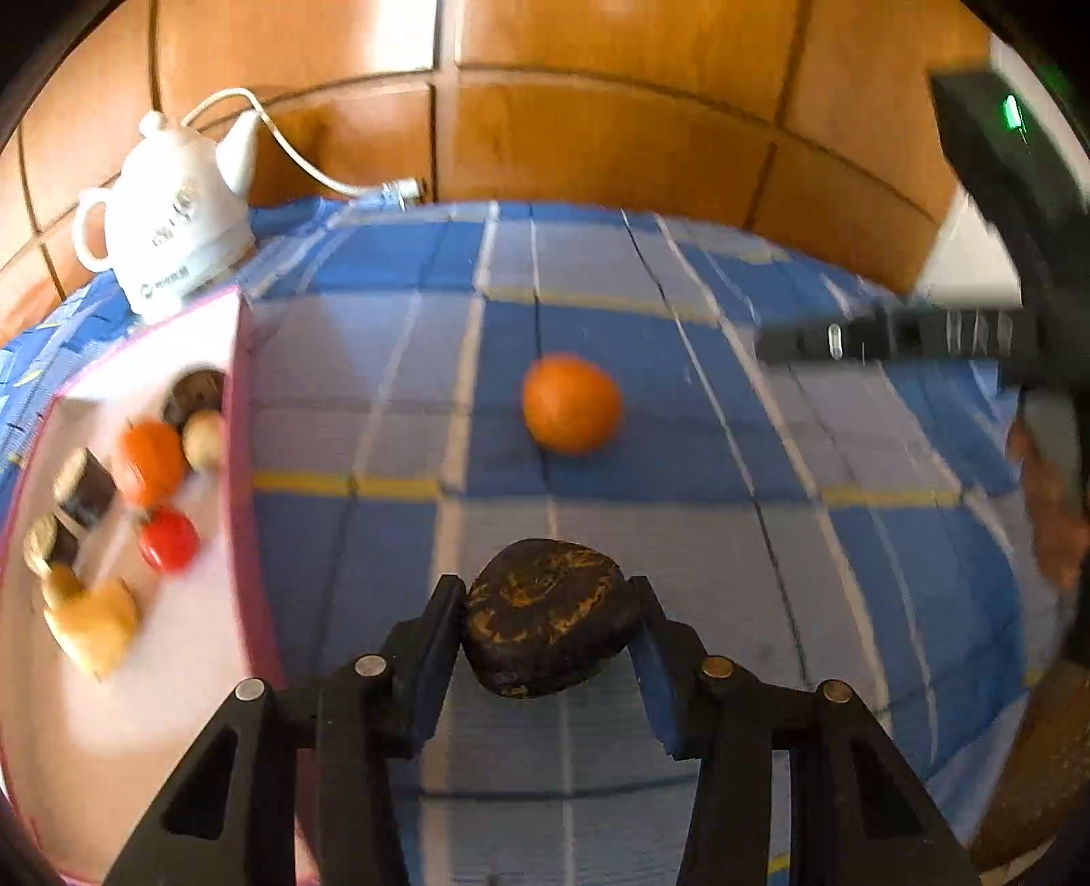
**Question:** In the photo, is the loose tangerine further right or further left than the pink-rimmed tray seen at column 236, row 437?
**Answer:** Right.

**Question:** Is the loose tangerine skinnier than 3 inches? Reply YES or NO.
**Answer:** YES.

